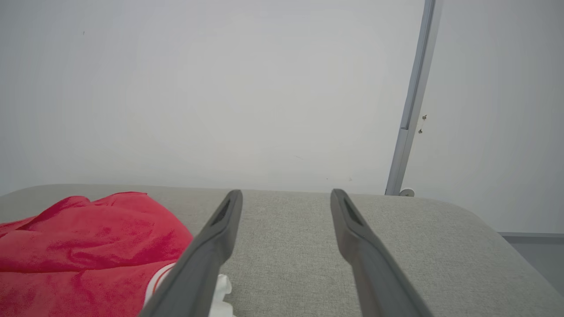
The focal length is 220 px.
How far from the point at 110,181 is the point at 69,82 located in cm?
29.1

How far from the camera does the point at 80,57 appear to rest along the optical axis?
520 mm

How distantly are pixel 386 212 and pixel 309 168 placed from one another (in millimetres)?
246

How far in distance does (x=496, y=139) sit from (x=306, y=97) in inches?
20.59

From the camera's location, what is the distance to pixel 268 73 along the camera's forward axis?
0.515 metres

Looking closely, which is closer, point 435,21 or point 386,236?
point 386,236

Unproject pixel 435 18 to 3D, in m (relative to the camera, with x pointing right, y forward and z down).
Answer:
(0.338, 0.461, -0.306)

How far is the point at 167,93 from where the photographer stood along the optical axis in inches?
21.43

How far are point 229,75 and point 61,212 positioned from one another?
0.411 meters

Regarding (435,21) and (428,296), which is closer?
(428,296)

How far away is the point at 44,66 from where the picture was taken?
0.531 meters

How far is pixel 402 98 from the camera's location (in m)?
0.523

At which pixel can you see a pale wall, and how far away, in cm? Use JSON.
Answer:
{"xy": [220, 88], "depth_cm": 53.4}

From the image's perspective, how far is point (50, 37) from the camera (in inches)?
19.84

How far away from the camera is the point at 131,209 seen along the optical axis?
13.96 inches

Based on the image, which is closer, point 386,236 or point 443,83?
point 386,236

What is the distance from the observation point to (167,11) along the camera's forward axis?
1.558ft

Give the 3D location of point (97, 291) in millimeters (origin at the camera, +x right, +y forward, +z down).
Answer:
(-176, 200, 128)
